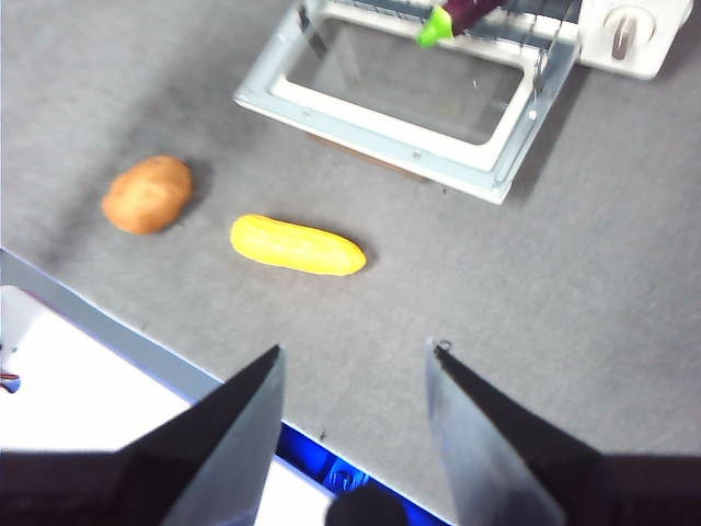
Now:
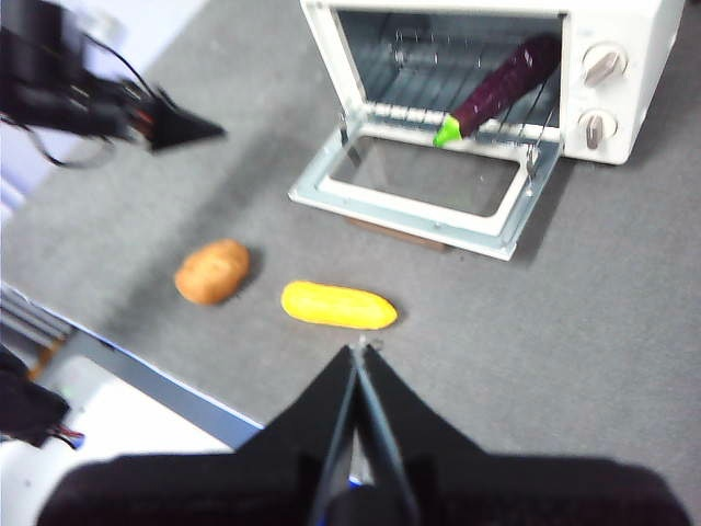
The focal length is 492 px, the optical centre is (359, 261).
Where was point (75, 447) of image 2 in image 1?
[11, 391]
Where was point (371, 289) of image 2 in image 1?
[337, 227]
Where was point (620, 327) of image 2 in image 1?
[620, 285]
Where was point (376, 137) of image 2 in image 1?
[345, 21]
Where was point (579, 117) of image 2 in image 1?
[607, 15]
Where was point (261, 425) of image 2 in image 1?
[215, 377]
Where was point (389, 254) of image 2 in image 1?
[359, 180]
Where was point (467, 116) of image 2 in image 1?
[461, 9]
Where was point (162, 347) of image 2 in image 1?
[98, 281]
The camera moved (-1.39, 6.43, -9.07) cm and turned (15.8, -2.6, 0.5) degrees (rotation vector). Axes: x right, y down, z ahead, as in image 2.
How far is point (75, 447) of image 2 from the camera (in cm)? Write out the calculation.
Match in image 1: (11, 391)
Lens distortion: small
With the camera's turn undone = (11, 391) rotated by (-15.8, 2.6, -0.5) degrees = (6, 548)
Disparity in y = 548 - 447 = 101 px
Pixels from centre = 548 - 261 = 287 px
Depth = (focal length × move down - pixels from centre × move ahead) / disparity = (492 × 6.43 - 287 × (-9.07)) / 101 = (3163.56 - (-2603.09)) / 101 = 5766.65 / 101 = 57.1 cm
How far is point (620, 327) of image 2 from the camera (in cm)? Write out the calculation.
Match in image 1: (620, 285)
Lens distortion: small
With the camera's turn undone = (620, 285) rotated by (-15.8, 2.6, -0.5) degrees = (665, 426)
Disparity in y = 426 - 327 = 99 px
Pixels from centre = 426 - 261 = 165 px
Depth = (focal length × move down - pixels from centre × move ahead) / disparity = (492 × 6.43 - 165 × (-9.07)) / 99 = (3163.56 - (-1496.55)) / 99 = 4660.11 / 99 = 47.1 cm
